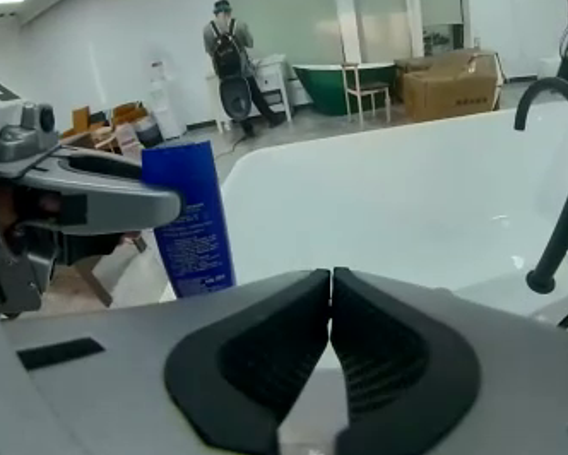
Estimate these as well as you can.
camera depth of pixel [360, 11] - 2.55 meters.
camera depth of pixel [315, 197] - 0.91 meters.
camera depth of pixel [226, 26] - 2.14 meters.
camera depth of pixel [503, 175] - 0.80 meters.
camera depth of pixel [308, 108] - 3.38 meters.
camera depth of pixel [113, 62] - 3.41 meters.
